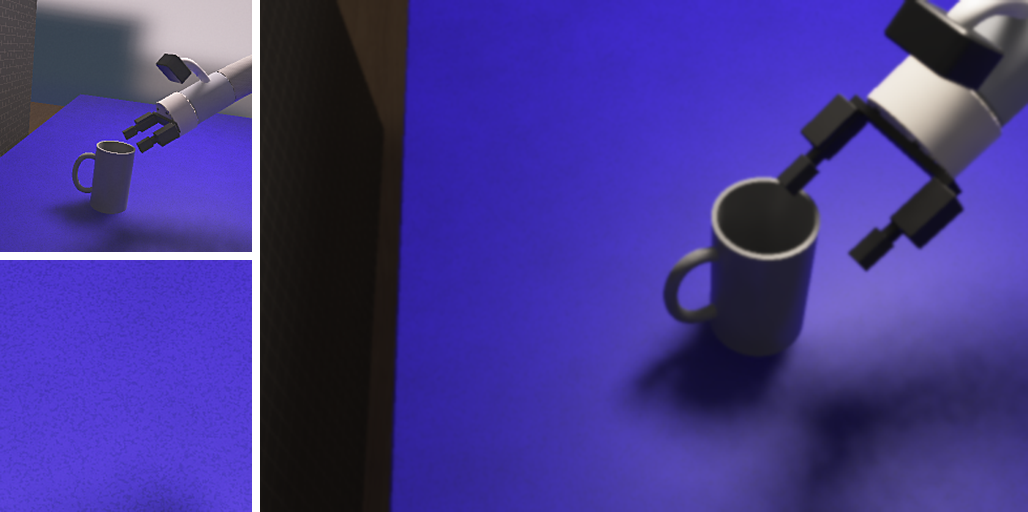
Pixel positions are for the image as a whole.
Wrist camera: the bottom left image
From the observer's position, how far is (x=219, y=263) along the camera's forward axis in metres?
0.384

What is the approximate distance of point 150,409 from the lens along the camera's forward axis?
320 millimetres

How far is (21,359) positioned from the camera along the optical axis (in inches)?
13.13

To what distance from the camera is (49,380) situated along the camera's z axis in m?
0.326
